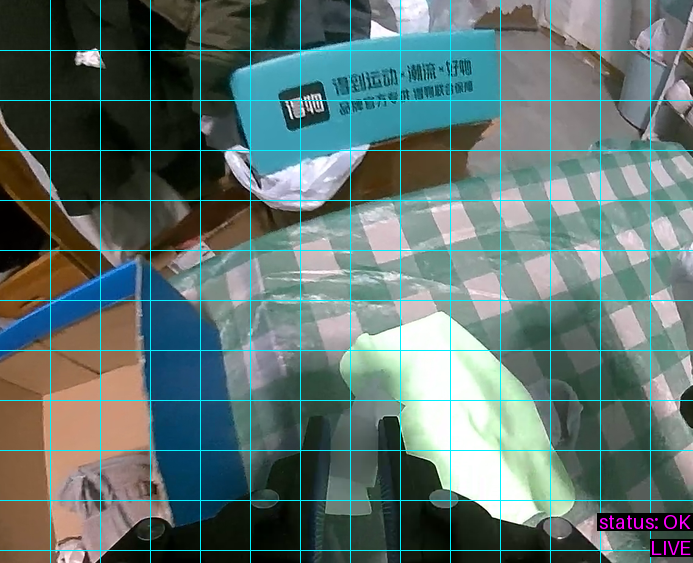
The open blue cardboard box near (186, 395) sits 184 millimetres from the camera.
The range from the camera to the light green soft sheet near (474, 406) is 232 millimetres.
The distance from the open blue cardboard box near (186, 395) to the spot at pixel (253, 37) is 363 millimetres.
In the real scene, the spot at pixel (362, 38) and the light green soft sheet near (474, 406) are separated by 414 millimetres, point to point.
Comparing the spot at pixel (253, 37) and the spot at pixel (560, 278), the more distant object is the spot at pixel (253, 37).
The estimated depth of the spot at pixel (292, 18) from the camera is 364 millimetres.
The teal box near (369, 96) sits 409 millimetres from the camera.
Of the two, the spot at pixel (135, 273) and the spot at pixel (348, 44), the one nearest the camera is the spot at pixel (135, 273).
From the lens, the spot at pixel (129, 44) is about 325 millimetres away.
